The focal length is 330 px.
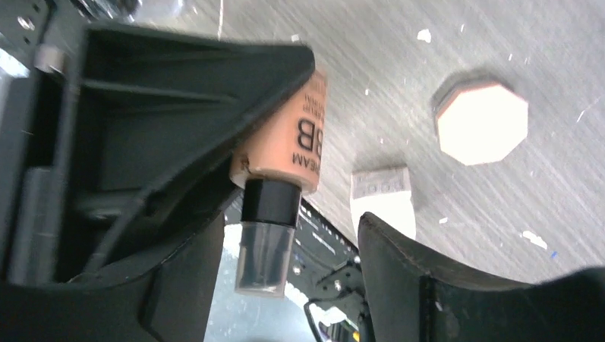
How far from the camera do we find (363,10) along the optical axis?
0.869 ft

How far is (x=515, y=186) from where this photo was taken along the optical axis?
309 mm

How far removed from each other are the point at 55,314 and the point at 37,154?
2.98 inches

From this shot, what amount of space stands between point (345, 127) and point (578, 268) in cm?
28.1

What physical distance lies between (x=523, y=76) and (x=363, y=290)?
285 mm

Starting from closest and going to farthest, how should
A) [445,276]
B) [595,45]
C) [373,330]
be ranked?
[445,276] < [595,45] < [373,330]

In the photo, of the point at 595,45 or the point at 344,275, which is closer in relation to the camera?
the point at 595,45

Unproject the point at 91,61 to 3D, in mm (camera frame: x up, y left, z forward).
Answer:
(36, 70, 107)

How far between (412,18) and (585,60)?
0.432ft

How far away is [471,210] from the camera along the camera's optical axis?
0.331m

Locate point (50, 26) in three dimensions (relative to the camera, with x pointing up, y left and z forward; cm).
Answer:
(14.7, 25.5, 32.7)

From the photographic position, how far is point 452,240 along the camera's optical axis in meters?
0.352

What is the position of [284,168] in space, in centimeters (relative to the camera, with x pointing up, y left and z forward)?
(0.1, 0.7, 11.8)

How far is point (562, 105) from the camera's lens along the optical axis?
0.881 feet

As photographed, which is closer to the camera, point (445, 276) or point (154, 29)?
point (445, 276)

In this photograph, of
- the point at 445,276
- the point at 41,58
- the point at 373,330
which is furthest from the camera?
the point at 373,330

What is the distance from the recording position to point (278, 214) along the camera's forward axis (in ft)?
0.396

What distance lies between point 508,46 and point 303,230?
0.868 ft

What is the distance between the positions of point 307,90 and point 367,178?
20.6 cm

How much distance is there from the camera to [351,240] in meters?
0.381

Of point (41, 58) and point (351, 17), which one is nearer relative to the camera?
point (41, 58)

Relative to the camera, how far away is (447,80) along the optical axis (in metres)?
0.277

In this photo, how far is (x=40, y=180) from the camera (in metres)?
0.091
